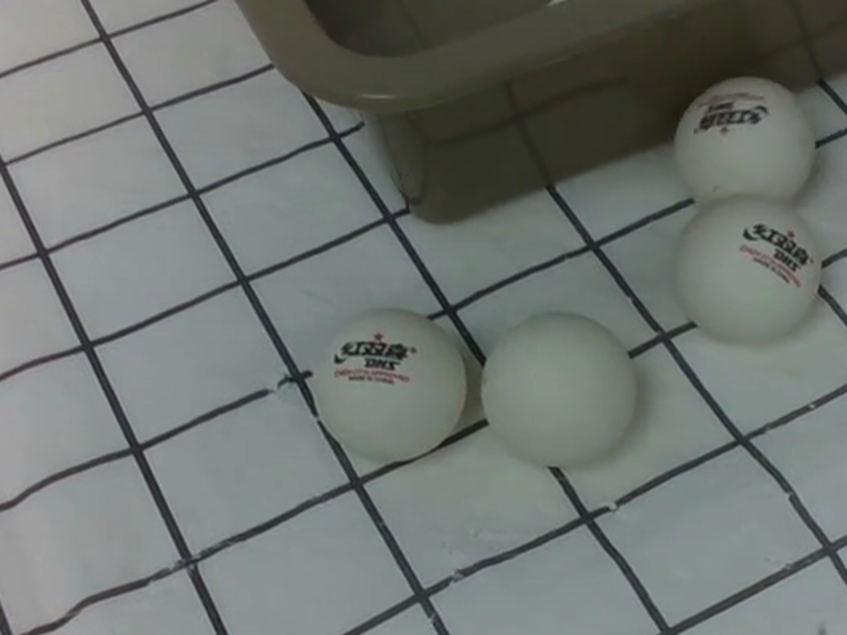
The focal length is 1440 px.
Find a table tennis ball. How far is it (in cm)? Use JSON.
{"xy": [747, 135], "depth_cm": 39.6}
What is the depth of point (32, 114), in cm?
45.9
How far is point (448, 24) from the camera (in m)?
0.474
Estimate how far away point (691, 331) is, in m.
0.403
